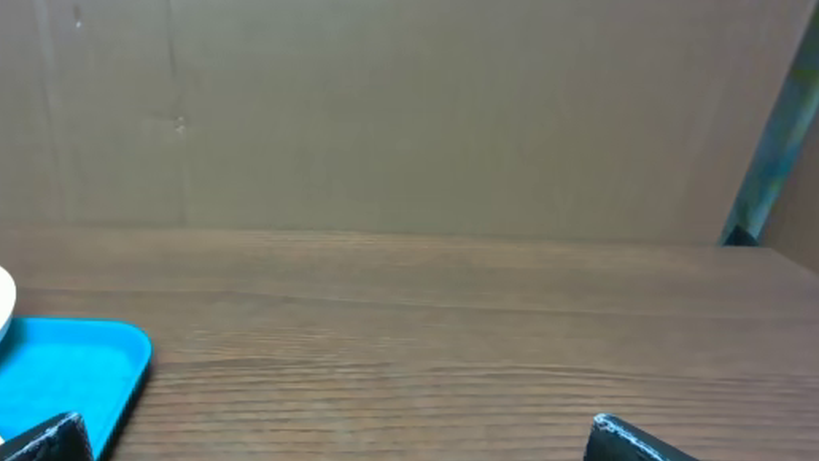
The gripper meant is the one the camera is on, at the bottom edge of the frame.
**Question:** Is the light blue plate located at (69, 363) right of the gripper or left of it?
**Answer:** left

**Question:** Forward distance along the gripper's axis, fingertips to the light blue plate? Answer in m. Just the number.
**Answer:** 0.25

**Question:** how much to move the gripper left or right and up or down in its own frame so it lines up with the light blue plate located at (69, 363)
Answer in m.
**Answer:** 0.20 left; 0.17 down

